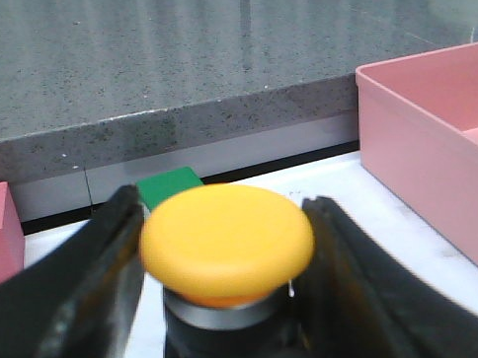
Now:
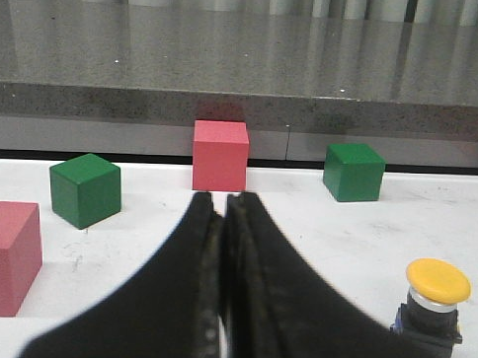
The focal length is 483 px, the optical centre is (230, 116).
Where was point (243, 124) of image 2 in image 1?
[2, 186]
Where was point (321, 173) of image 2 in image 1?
hidden
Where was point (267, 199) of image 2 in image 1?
hidden
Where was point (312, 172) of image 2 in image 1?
hidden
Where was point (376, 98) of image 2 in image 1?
[191, 98]
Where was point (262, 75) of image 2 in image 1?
[32, 93]
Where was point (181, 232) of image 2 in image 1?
on the gripper
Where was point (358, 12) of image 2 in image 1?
out of view
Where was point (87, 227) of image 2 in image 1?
out of view
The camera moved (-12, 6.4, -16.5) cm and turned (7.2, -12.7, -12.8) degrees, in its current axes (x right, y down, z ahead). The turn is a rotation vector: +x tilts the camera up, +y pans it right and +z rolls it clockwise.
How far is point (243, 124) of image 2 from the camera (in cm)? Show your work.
Same point in image 1: (2, 186)
Lens distortion: small
With the camera's turn undone = (2, 186) rotated by (-7.2, 12.7, 12.8) degrees = (103, 203)
Shift in x = 103 - 243 = -140 px
Pixels from centre = 103 - 230 = -127 px
Depth = (focal length * move right - pixels from centre * move ahead) / shift = (483 * (-12) - (-127) * (-16.5)) / (-140) = (-5796 - 2095.5) / (-140) = -7891.5 / (-140) = 56.4 cm
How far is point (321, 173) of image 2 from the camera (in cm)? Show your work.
Same point in image 1: hidden, so can't triangulate
Depth by eye ~ 60.1 cm
